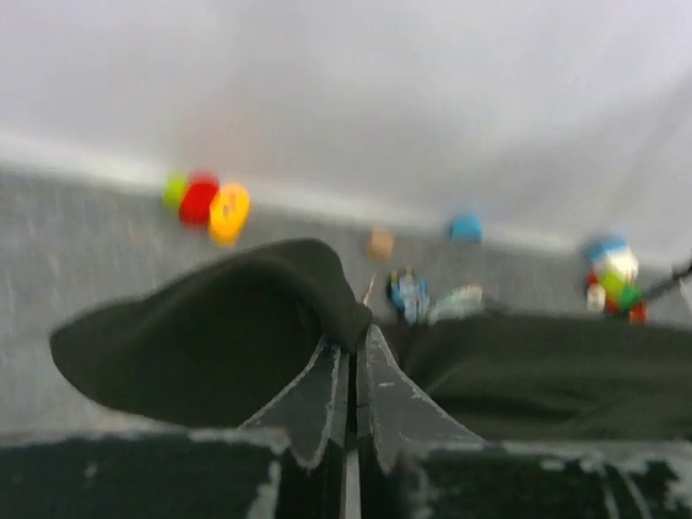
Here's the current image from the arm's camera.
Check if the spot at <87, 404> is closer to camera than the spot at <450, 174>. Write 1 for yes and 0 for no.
1

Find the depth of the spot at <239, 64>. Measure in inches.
Somewhere near 22 in.

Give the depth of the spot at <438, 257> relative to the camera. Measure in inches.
About 30 in.

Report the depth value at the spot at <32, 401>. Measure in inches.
The depth is 20 in.

